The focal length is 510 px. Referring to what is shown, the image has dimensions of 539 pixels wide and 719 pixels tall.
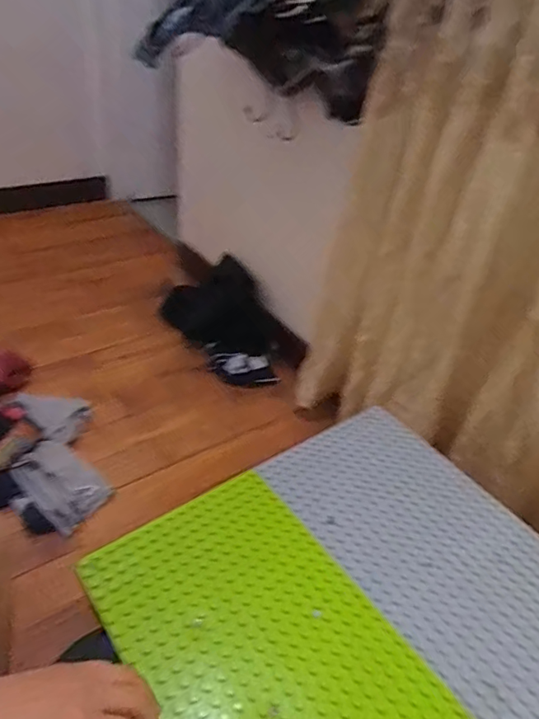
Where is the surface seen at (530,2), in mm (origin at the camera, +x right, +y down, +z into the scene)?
(309, -424, 608)

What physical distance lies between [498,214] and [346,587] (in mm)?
523

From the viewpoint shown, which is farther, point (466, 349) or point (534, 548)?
point (466, 349)

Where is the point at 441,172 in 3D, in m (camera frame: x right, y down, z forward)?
(0.261, -0.283, 0.778)

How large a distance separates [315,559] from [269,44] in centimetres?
87.3

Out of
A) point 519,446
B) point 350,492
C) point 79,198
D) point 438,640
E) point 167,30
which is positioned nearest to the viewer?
point 438,640

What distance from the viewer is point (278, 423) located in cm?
121.9

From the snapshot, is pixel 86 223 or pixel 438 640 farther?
pixel 86 223

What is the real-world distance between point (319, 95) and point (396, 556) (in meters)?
0.861

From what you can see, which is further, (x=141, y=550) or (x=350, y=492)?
(x=350, y=492)

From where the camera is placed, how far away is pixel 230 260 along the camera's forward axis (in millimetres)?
1410

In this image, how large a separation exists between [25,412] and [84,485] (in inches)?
7.86

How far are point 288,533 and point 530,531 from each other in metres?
0.327

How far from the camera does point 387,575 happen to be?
614 millimetres

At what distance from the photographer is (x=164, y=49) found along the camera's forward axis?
1080mm

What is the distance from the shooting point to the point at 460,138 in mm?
746

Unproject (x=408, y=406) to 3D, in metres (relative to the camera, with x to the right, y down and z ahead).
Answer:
(0.247, 0.084, 0.913)

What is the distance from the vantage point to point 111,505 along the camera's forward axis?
996mm

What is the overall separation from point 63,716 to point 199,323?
48.51 inches

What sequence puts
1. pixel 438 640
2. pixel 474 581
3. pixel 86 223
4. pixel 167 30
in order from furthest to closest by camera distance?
1. pixel 86 223
2. pixel 167 30
3. pixel 474 581
4. pixel 438 640

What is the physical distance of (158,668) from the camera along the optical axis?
0.512 meters

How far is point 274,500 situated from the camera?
68.7cm

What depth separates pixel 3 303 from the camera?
1531 millimetres
